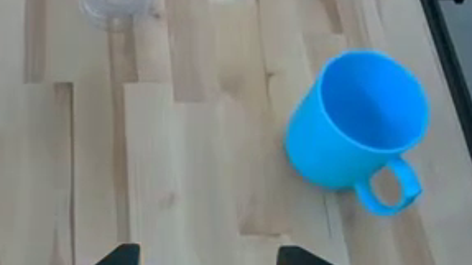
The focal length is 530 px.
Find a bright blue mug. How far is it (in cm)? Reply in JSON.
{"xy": [360, 117], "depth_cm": 45.3}
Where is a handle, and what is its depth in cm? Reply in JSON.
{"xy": [400, 168], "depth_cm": 38.2}
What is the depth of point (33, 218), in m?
0.414
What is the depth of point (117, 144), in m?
0.448
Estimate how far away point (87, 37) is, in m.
0.486
